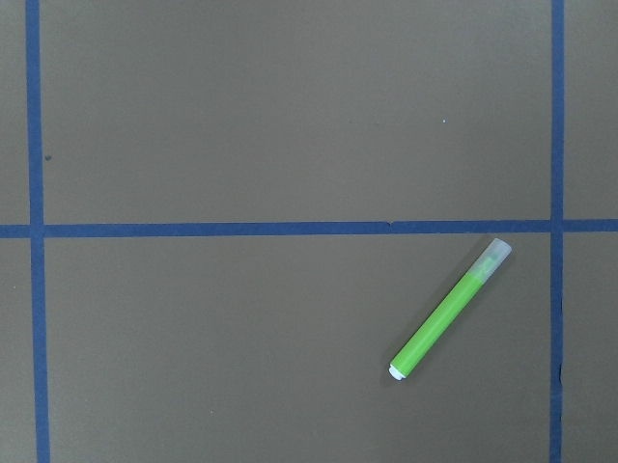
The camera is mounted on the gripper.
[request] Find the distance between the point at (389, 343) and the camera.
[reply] About 357 mm
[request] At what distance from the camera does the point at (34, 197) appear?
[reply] About 342 mm
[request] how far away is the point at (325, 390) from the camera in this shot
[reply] About 356 mm
